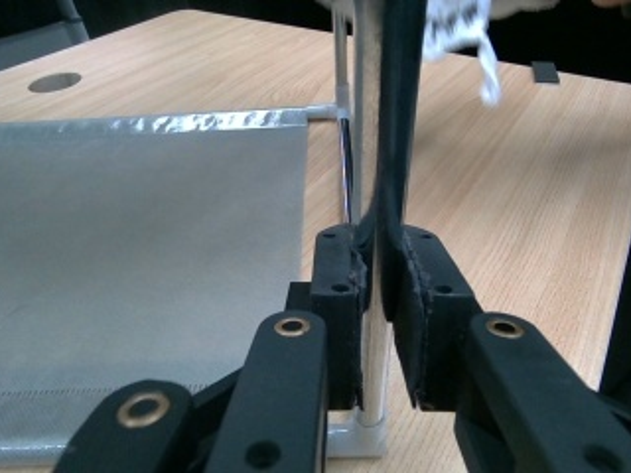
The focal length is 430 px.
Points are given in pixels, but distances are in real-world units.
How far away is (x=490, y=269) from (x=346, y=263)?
6.07 inches

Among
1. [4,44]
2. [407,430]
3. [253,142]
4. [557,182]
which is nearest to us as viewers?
[407,430]

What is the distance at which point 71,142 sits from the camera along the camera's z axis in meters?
0.34

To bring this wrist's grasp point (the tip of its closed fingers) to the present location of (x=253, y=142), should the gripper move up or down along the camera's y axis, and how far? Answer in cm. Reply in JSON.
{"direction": "up", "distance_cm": 7.7}

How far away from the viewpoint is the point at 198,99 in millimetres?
386

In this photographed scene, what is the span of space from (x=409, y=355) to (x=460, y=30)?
0.641ft

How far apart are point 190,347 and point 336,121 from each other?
220mm

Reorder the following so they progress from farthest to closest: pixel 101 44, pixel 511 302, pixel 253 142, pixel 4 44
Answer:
pixel 4 44, pixel 101 44, pixel 253 142, pixel 511 302

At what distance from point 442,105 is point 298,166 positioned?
5.68 inches

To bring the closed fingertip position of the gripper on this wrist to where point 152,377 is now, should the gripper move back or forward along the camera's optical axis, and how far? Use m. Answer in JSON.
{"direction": "forward", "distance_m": 0.076}

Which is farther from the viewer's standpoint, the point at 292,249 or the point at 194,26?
the point at 194,26

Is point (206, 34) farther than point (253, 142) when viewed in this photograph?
Yes

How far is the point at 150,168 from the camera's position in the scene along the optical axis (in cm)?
30.7

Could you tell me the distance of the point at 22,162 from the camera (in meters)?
0.33

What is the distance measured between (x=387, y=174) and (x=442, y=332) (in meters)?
0.03

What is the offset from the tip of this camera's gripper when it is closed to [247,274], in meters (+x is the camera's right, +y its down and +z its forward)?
(-0.050, 0.014, 0.113)

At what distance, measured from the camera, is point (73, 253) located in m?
0.25

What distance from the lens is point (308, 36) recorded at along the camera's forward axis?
0.50 metres

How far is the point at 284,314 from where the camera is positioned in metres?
0.07

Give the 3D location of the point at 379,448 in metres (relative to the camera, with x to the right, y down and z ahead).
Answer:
(0.023, 0.075, 0.149)

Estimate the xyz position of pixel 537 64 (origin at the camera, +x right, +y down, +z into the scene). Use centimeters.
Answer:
(21.9, -17.0, 41.1)

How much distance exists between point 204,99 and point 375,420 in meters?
0.33

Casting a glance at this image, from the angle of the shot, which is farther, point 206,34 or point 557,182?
point 206,34

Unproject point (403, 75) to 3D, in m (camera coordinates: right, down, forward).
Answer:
(0.014, -0.025, 0.066)

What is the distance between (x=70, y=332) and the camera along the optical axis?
205 millimetres

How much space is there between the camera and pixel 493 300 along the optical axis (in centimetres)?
20.2

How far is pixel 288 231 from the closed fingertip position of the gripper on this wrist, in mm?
139
